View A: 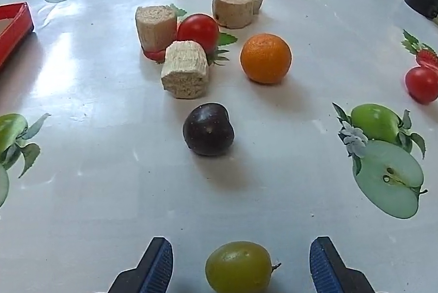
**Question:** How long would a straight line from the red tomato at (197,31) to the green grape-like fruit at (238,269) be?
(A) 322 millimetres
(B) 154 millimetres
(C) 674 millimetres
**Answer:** B

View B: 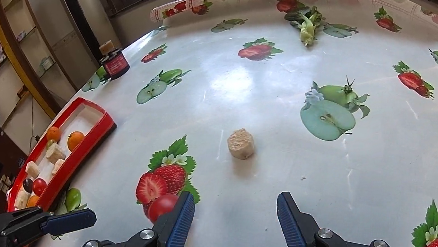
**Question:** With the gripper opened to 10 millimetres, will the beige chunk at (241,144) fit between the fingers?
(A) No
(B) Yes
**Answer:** A

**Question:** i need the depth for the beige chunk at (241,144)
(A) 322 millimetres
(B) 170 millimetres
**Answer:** B

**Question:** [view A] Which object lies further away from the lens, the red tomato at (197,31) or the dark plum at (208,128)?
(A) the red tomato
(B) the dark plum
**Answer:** A

